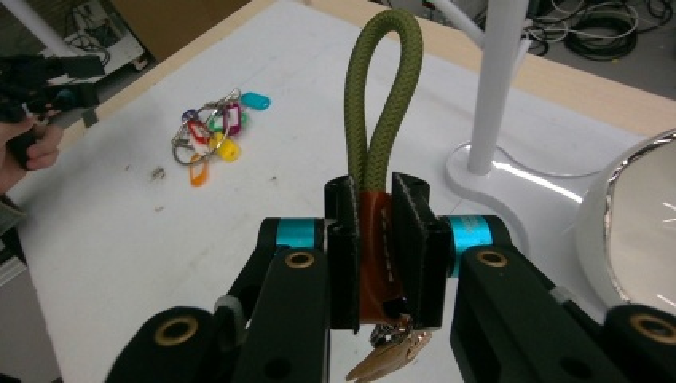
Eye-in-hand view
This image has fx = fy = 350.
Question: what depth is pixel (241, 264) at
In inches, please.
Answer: about 13 in

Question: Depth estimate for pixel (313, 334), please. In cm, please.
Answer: about 5 cm

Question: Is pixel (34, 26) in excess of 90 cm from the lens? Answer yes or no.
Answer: yes

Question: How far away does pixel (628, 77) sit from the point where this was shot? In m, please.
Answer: about 1.13 m

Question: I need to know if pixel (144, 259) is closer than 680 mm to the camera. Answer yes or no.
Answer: yes

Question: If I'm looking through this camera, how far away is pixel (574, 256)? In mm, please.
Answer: about 251 mm

